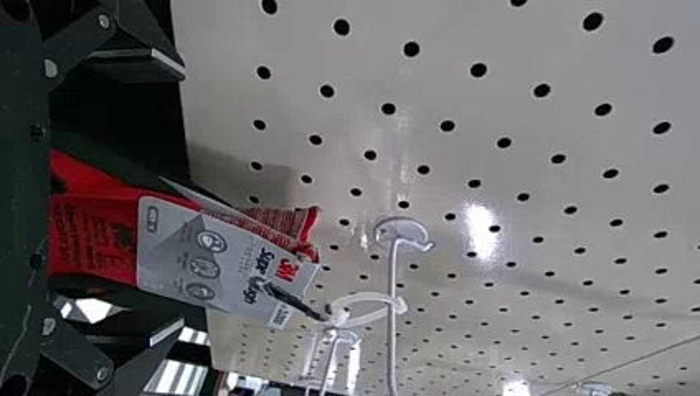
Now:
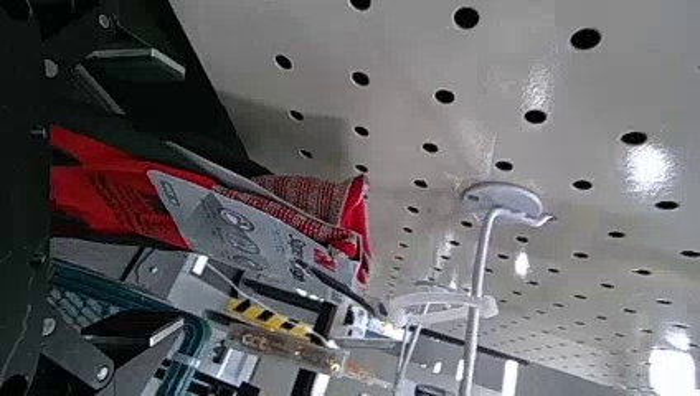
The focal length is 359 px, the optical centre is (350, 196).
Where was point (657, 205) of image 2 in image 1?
[490, 229]
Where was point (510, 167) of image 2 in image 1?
[408, 205]
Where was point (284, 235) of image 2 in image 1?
[256, 250]
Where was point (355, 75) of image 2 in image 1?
[312, 137]
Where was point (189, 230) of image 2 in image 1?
[148, 260]
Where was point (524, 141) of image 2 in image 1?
[417, 186]
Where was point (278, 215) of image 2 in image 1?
[256, 231]
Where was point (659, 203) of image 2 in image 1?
[490, 227]
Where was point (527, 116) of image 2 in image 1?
[419, 169]
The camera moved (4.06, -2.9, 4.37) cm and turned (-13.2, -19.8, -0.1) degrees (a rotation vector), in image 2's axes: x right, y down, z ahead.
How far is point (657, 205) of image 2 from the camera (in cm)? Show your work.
In image 1: (490, 229)
Lens distortion: small
Without the rotation = (490, 229) rotated by (13.2, 19.8, 0.1) degrees = (665, 143)
Disparity in y = 143 - 205 = -62 px
Pixels from centre = 143 - 196 = -53 px
Depth = (focal length * move down - pixels from centre * move ahead) / disparity = (359 * (-2.9) - (-53) * 4.37) / (-62) = (-1041.1 - (-231.61)) / (-62) = -809.49 / (-62) = 13.1 cm
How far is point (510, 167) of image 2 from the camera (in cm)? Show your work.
In image 1: (408, 205)
Lens distortion: small
Without the rotation = (408, 205) rotated by (13.2, 19.8, 0.1) degrees = (553, 116)
Disparity in y = 116 - 167 = -51 px
Pixels from centre = 116 - 196 = -80 px
Depth = (focal length * move down - pixels from centre * move ahead) / disparity = (359 * (-2.9) - (-80) * 4.37) / (-51) = (-1041.1 - (-349.6)) / (-51) = -691.5 / (-51) = 13.6 cm
